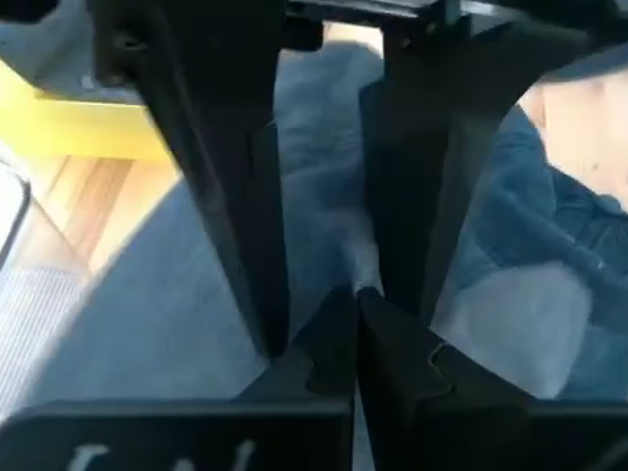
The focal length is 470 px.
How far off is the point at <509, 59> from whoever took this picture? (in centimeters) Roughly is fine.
10 cm
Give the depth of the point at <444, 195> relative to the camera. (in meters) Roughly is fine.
0.11 m
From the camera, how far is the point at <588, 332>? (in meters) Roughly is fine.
0.24 m
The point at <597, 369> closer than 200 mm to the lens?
no
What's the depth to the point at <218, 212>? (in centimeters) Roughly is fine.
9 cm
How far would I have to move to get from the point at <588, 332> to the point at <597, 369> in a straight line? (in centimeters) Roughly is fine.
2 cm
